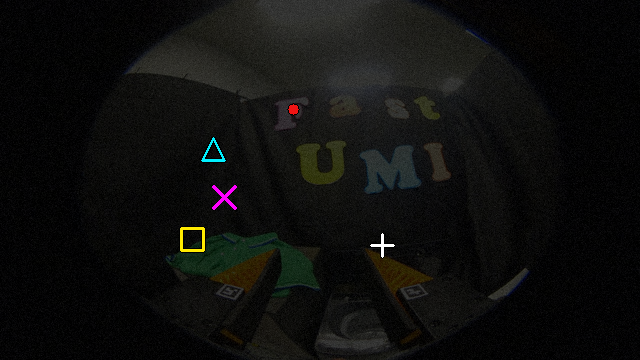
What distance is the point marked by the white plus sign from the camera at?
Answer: Approximately 90.8 cm.
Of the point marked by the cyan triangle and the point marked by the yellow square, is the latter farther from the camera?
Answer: Nope.
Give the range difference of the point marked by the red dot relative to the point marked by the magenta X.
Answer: Close to 18.8 cm.
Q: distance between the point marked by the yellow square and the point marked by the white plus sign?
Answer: About 113.3 cm, straight-line.
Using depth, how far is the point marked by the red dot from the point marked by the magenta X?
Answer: ~88.4 cm
